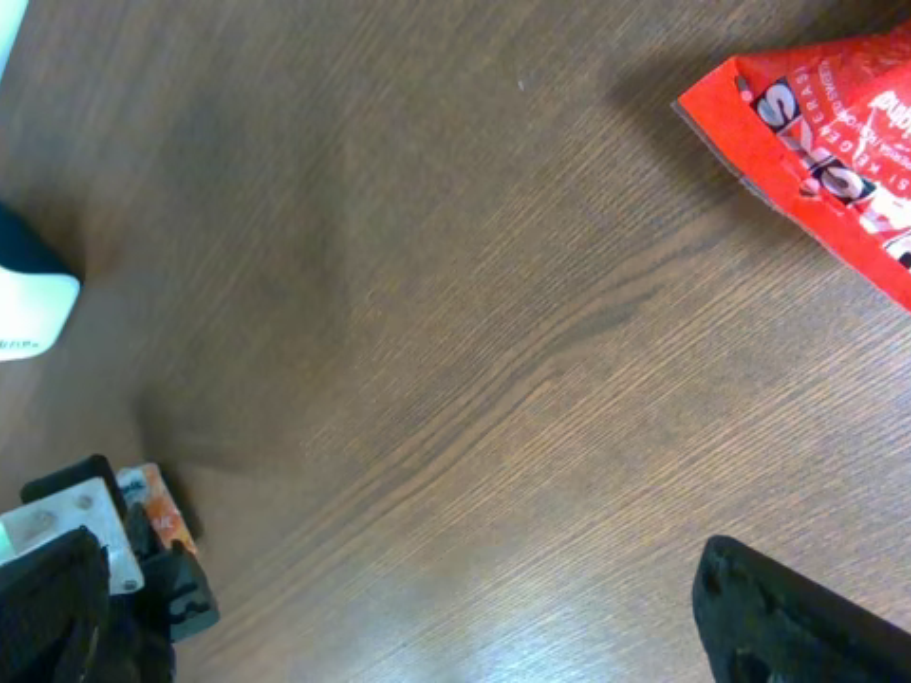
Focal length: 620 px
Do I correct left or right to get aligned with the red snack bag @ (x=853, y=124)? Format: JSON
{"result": "right"}

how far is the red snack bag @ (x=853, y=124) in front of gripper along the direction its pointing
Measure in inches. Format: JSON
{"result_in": 5.9}

